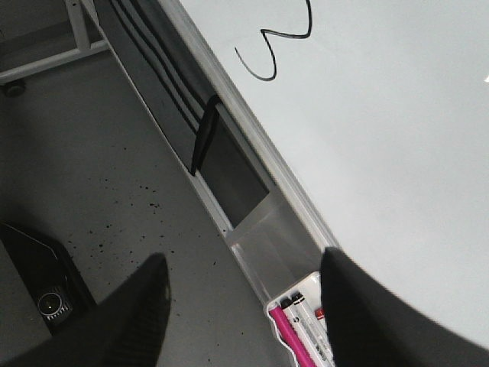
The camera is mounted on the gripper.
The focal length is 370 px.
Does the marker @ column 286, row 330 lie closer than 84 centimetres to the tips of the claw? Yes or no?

yes

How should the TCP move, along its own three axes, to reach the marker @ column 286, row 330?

right 4.8 centimetres, down 25.2 centimetres, forward 24.8 centimetres

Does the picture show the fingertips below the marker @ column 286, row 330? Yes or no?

no

